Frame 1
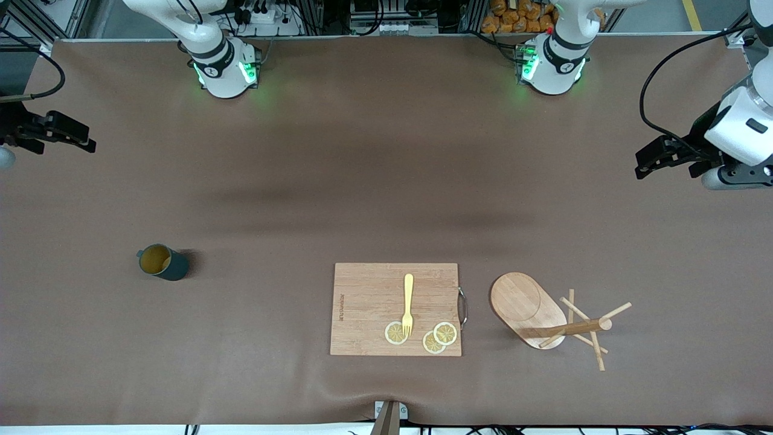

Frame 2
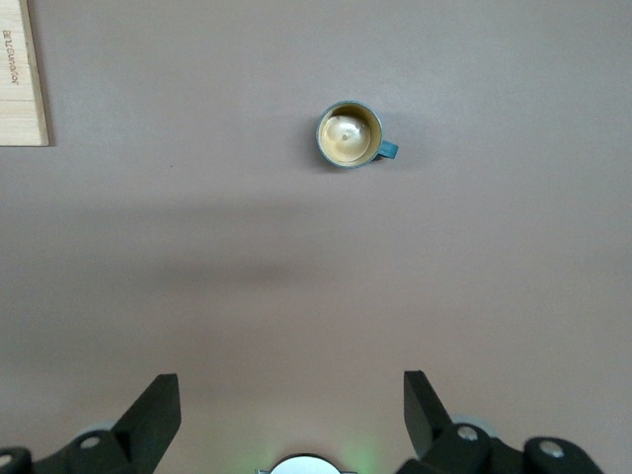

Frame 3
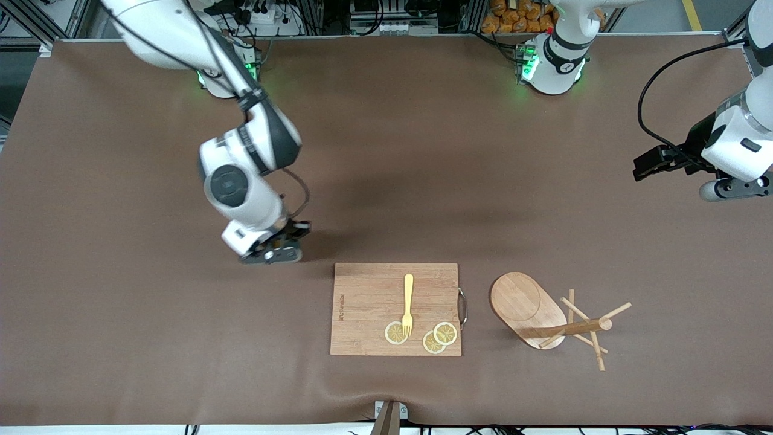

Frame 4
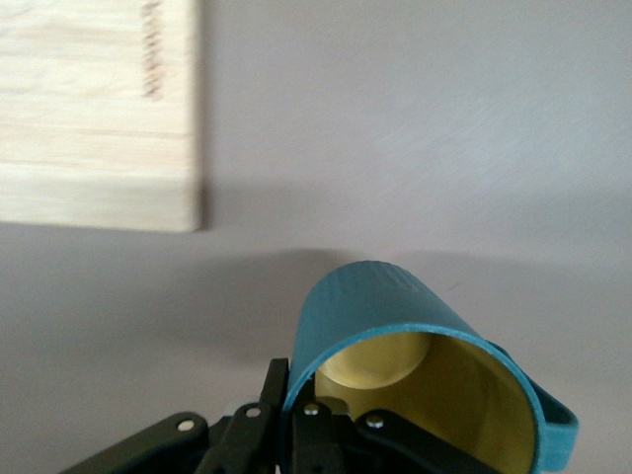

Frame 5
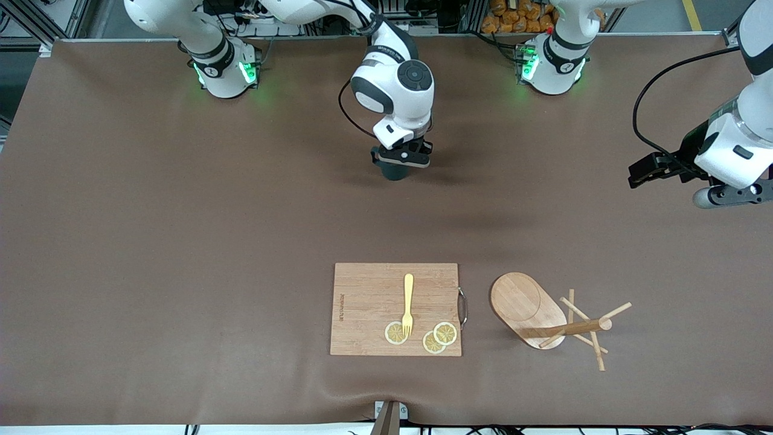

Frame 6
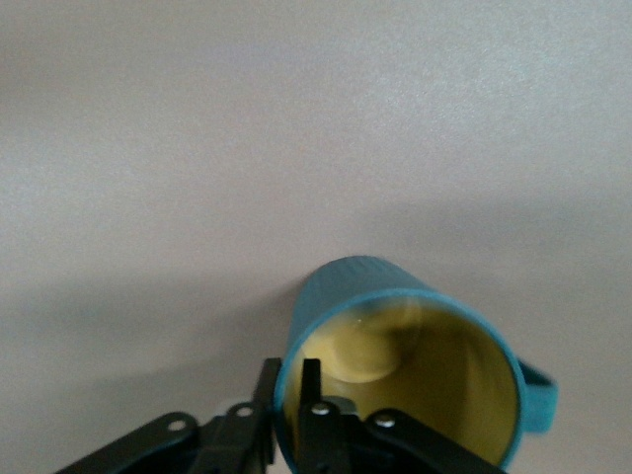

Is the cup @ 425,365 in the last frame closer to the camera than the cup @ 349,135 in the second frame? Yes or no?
Yes.
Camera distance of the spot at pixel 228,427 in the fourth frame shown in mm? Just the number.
109
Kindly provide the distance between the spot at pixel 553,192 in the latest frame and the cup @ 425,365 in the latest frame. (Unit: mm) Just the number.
121
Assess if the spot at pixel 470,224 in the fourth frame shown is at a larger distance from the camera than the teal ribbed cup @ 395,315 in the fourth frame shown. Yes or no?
Yes.
